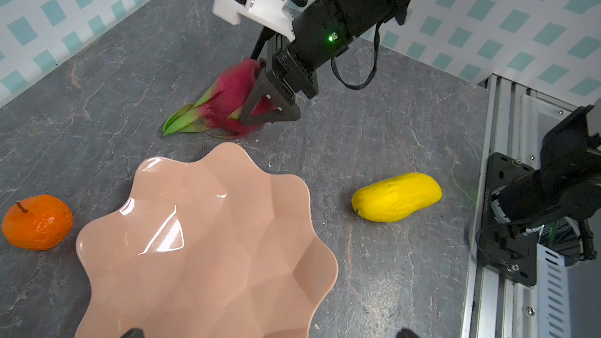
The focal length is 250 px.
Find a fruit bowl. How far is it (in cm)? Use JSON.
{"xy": [211, 267], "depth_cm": 30.1}
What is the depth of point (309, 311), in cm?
24.8
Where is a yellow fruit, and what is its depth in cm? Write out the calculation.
Pixel: (391, 198)
Edges: (355, 211), (439, 185)
Apparent span = √((439 − 355)² + (211 − 185)²) = 88 px
Physical span ≈ 11.8 cm
Distance from the camera = focal length × physical span ÷ apparent span = 250 × 11.8 ÷ 88 = 33.5 cm
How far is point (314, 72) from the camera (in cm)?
31.1
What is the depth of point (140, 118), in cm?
39.1
